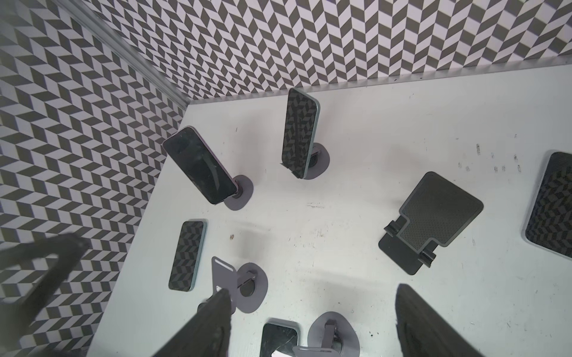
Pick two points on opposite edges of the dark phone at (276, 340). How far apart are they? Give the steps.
Actual span ~ 6.7 cm
Opposite edges: (261, 339), (297, 343)
Span in pixels = sqrt((297 - 261)**2 + (343 - 339)**2) = 36 px
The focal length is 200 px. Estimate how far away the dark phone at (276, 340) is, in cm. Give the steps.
Distance = focal length * actual span / span in pixels = 200 * 6.7 / 36 = 37.2 cm
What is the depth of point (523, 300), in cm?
28.2
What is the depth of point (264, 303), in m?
0.383
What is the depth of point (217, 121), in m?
0.600
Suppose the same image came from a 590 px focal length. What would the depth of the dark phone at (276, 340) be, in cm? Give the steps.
Distance = focal length * actual span / span in pixels = 590 * 6.7 / 36 = 109.8 cm
